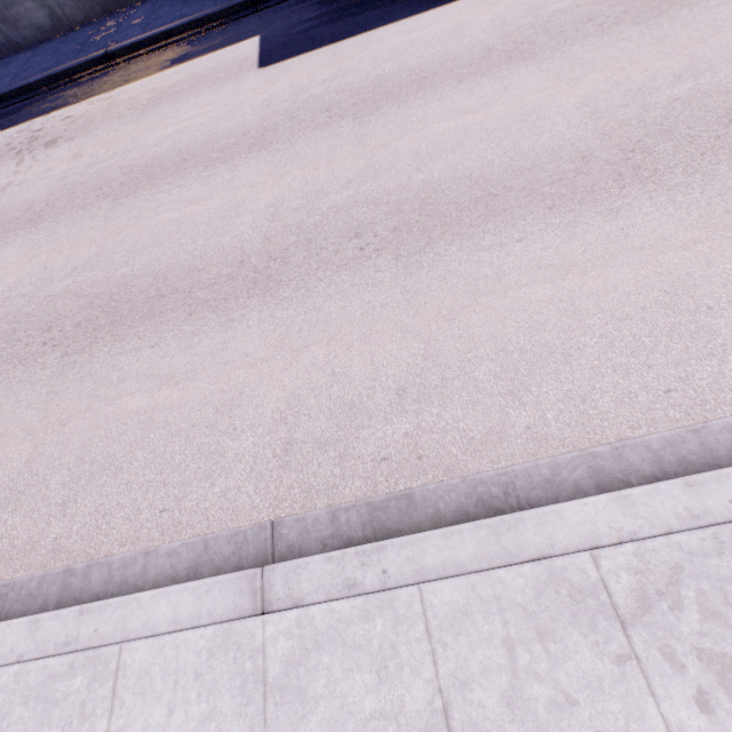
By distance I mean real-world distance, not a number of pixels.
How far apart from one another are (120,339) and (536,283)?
5.57 m

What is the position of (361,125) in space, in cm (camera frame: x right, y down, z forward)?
(-7, -435, 661)

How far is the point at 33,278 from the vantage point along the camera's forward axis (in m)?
6.52

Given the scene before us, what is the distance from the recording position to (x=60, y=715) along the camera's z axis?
9.34ft

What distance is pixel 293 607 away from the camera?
2846mm

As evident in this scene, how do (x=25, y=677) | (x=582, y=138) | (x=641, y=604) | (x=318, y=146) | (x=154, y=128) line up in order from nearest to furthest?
1. (x=641, y=604)
2. (x=25, y=677)
3. (x=582, y=138)
4. (x=318, y=146)
5. (x=154, y=128)

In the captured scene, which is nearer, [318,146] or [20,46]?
[318,146]

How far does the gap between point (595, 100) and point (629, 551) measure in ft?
20.6

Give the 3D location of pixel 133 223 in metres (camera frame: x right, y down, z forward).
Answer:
(-4.26, -2.60, 6.69)

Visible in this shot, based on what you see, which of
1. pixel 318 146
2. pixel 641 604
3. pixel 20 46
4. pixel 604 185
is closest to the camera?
pixel 641 604

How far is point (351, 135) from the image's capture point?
21.4 ft

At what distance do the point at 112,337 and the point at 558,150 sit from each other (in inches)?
271

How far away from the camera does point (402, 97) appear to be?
6.77 metres

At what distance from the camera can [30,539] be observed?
3965 millimetres

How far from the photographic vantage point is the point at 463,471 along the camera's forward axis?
10.9 ft

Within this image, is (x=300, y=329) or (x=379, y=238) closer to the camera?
(x=300, y=329)

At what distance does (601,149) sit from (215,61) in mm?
10169

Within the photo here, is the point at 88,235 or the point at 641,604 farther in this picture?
the point at 88,235

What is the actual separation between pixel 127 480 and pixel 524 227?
5548 mm

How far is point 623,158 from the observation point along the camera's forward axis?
479 cm

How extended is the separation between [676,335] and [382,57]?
7.98 metres

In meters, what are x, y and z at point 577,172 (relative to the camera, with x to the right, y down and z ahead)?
(2.79, -2.57, 4.85)

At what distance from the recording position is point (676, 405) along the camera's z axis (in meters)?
3.20
